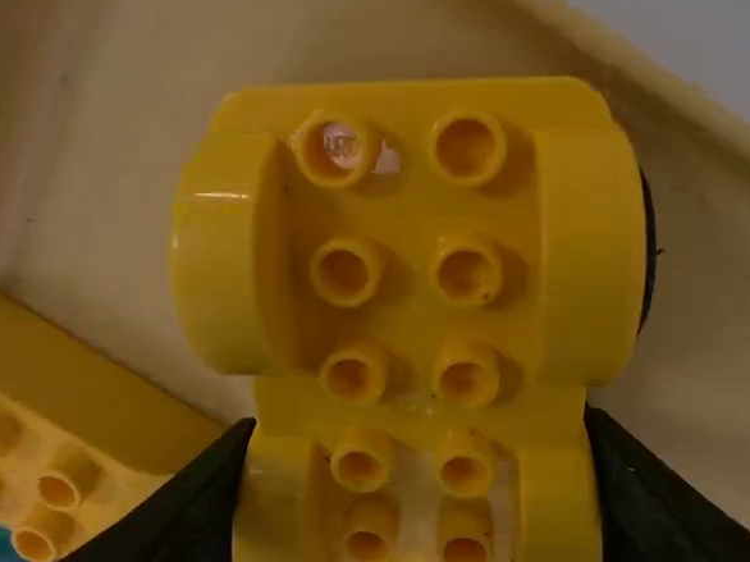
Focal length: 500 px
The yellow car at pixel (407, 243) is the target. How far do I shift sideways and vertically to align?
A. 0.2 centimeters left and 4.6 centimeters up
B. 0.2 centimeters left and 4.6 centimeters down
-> A
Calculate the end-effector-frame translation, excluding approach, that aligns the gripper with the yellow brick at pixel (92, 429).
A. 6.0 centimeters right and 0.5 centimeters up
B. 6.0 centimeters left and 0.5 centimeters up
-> B
